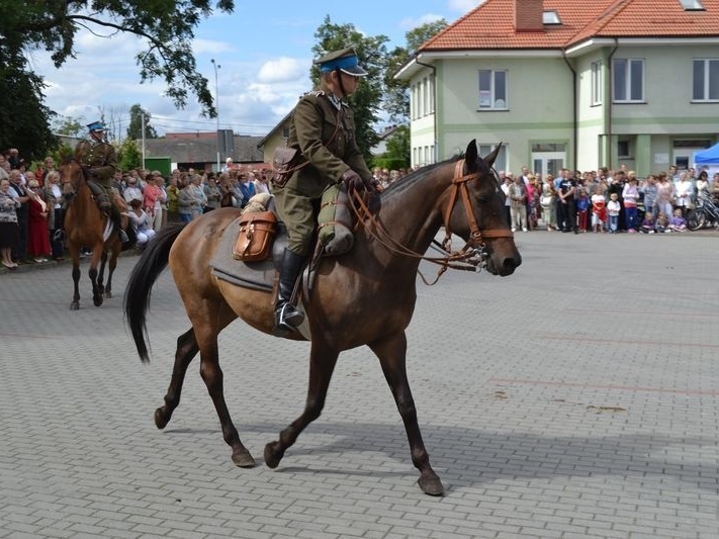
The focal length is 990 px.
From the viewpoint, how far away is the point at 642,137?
4424cm

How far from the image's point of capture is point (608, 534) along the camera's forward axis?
5.35m

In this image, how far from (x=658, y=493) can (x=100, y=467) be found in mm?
3615

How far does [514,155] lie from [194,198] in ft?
78.0

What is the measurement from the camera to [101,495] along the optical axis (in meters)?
6.05

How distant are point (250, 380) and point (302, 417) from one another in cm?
317

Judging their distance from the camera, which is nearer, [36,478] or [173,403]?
[36,478]

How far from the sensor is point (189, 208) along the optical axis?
2627 centimetres

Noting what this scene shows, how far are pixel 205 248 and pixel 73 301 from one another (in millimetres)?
8109

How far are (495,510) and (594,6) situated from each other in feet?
157

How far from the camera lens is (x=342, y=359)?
10577 mm

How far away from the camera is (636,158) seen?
44678 mm

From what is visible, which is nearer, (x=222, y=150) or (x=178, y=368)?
(x=178, y=368)

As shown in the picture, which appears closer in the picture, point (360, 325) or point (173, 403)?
point (360, 325)

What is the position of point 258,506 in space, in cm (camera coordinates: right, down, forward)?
(-60, 140, 586)

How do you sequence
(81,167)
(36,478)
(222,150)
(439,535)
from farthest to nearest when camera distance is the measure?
1. (222,150)
2. (81,167)
3. (36,478)
4. (439,535)

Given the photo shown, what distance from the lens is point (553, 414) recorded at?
8151mm

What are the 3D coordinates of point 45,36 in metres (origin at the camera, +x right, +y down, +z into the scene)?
(-8.49, -6.28, 26.63)

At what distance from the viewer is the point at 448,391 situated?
354 inches

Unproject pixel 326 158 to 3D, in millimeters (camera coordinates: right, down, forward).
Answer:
(-210, -698, 6202)

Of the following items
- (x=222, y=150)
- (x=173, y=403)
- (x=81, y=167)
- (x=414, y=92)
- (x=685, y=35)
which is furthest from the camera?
(x=414, y=92)

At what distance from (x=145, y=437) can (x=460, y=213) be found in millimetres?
3077

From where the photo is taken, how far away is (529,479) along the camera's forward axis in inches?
250
